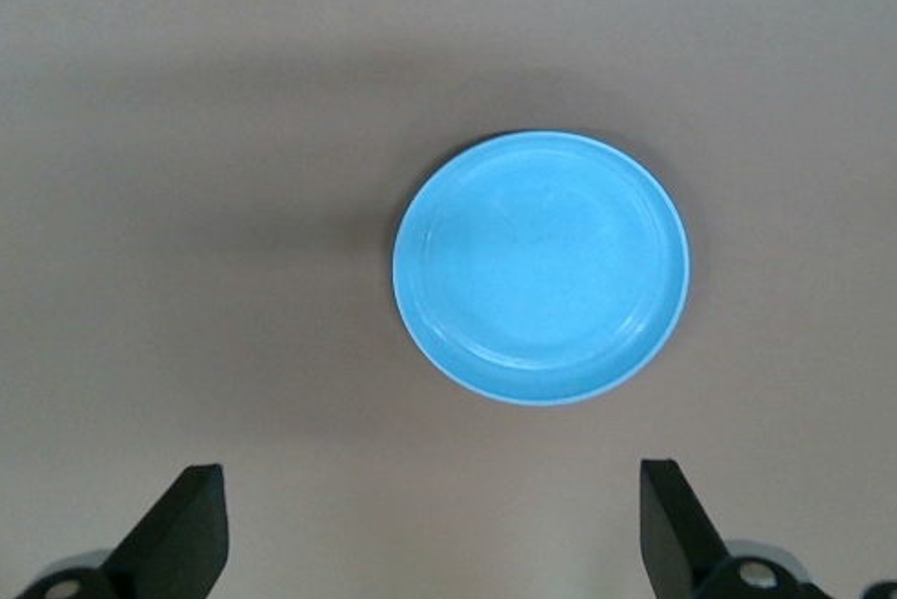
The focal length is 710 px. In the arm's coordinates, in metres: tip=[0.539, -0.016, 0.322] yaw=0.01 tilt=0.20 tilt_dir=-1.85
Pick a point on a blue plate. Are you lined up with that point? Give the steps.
Blue plate: at (541, 252)
Spot straight below the gripper: (483, 165)
Error right in the image ≈ 0.039 m
Error up in the image ≈ -0.063 m
Image right, in the arm's axes = (cos(yaw), sin(yaw)) = (cos(0.01), sin(0.01)) = (1.000, 0.010)
Image up, in the arm's axes = (-sin(yaw), cos(yaw)) = (-0.010, 1.000)
Move = error right × image right + error up × image up = 0.039 × (1.000, 0.010) + (-0.063) × (-0.010, 1.000) = (0.040, -0.063) m
New position = tip + move = (0.539, -0.016) + (0.040, -0.063) = (0.579, -0.079) m
Length of the move = √(0.040² + (-0.063)²) = 0.075 m
Lined up (within 0.02 m)? 0.075 ≥ 0.02, so no
